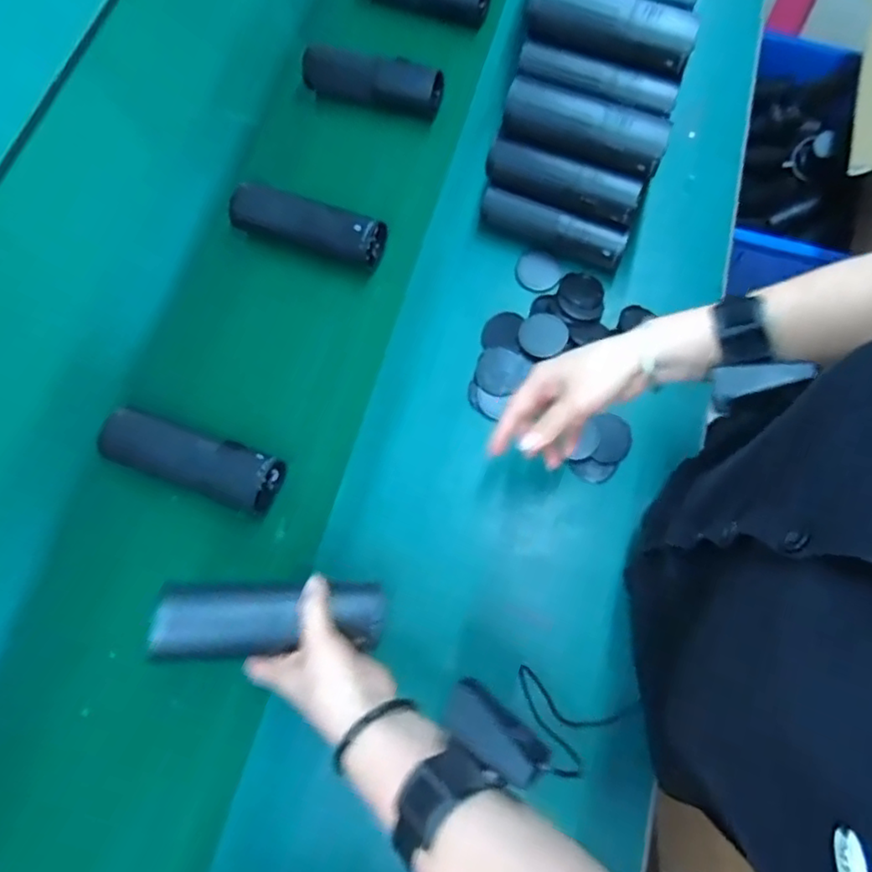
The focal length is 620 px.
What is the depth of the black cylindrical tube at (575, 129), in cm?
61.7
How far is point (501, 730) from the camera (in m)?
0.377
